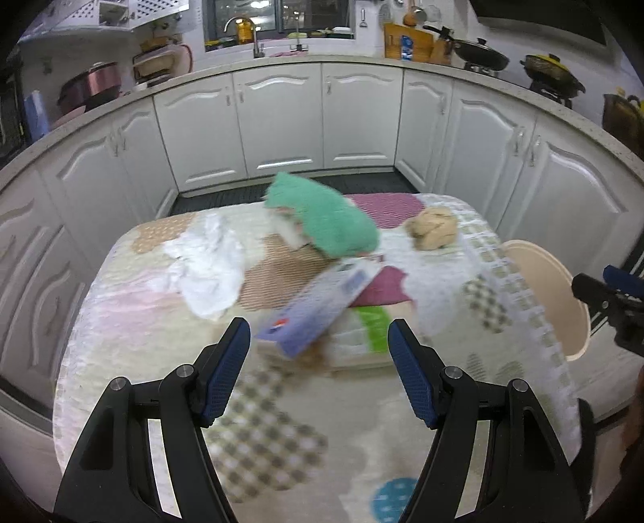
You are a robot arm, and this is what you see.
Of the spot at (172, 150) and the spot at (337, 379), the one farther from the camera is the spot at (172, 150).
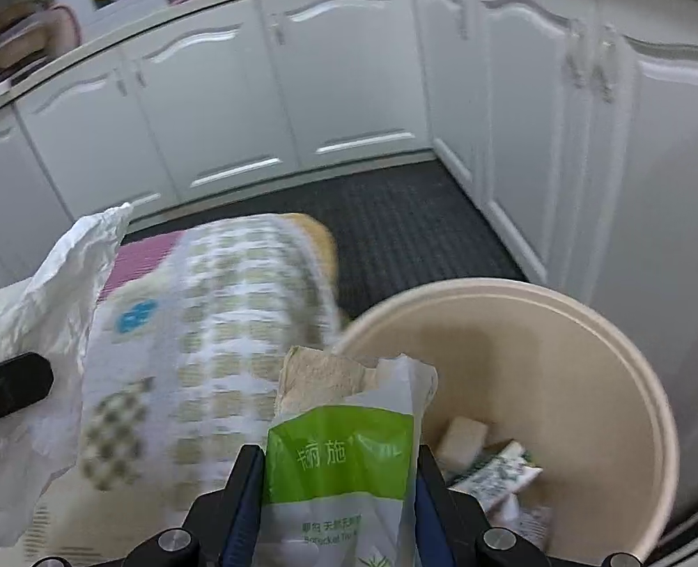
Of the spot at (102, 272) and the spot at (165, 354), the one farther from the camera is the spot at (165, 354).
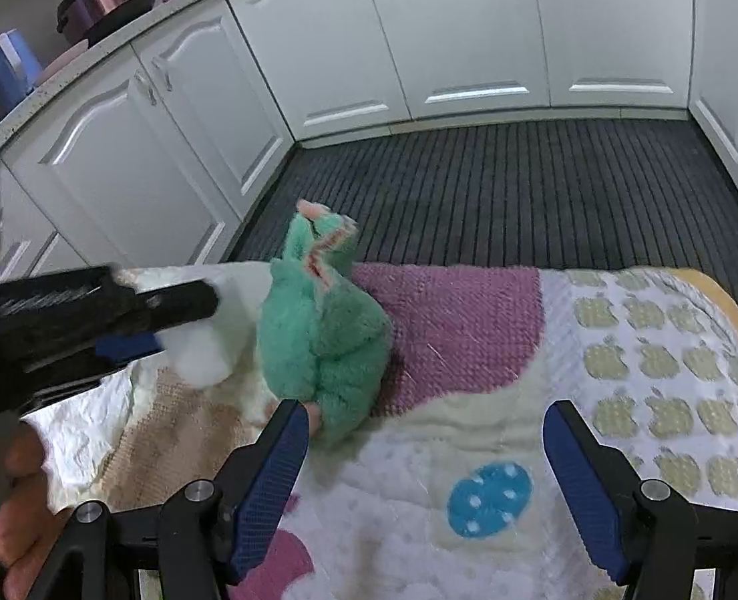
Of the spot at (439, 218) and the spot at (332, 196), the one farther from the camera is the spot at (332, 196).
